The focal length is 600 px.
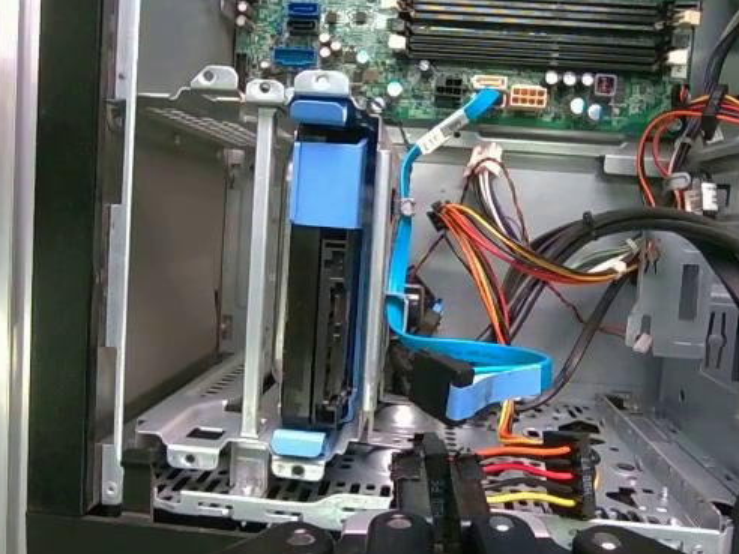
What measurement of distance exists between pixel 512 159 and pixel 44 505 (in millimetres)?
268

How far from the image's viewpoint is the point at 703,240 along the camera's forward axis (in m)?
0.241

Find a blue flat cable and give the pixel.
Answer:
(488, 382)

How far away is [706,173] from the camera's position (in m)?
0.277

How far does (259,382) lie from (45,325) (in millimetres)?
68

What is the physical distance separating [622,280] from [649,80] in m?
0.109

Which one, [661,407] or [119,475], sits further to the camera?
[661,407]

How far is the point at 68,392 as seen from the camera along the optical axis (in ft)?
0.613

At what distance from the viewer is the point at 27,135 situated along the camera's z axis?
1.202 feet

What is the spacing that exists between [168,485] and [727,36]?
1.086 ft

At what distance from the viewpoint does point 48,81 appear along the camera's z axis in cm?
17.8

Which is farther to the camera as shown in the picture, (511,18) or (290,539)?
(511,18)

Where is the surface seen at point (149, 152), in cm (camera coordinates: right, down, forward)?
(-9.1, -5.1, 24.6)

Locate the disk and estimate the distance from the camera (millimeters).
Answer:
(319,295), 198 millimeters

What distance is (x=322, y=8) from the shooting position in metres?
0.324

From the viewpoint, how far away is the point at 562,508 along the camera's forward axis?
175 mm

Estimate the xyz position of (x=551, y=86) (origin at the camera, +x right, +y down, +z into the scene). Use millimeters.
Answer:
(98, -103, 313)

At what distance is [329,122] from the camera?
0.184 metres

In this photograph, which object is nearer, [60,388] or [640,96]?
[60,388]
